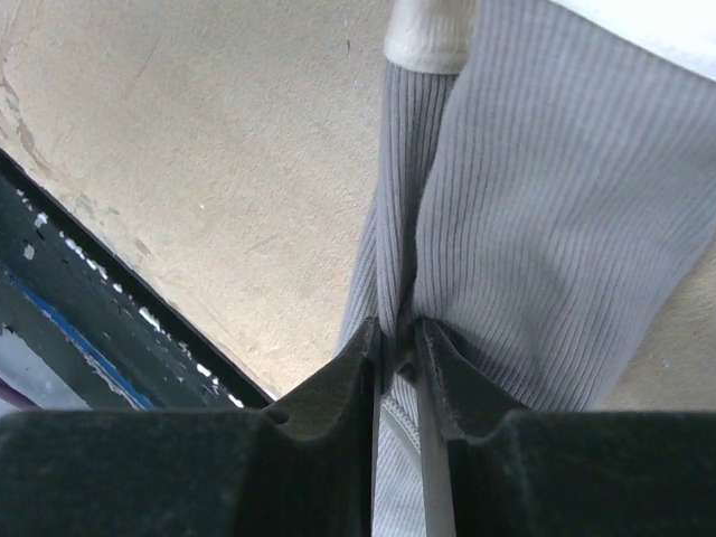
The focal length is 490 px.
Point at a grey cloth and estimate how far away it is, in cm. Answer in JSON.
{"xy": [547, 212], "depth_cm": 11.4}
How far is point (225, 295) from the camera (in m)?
0.20
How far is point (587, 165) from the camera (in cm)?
10.4
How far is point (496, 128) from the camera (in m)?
0.11
